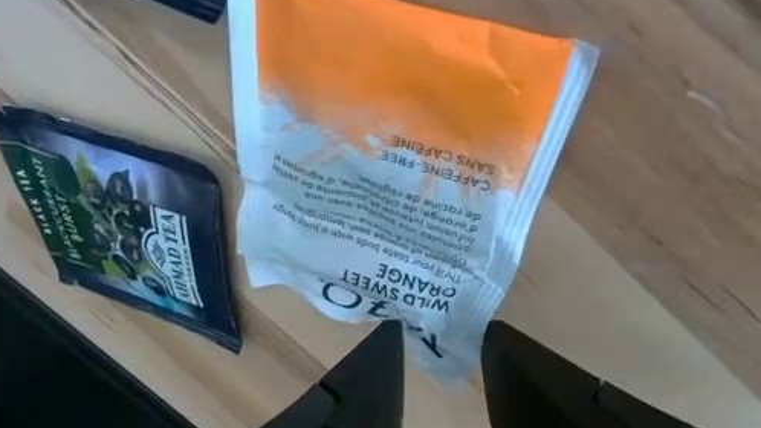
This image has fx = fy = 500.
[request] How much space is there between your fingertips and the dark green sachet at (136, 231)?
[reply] 4 inches.
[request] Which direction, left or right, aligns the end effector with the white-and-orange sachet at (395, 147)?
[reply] Left.
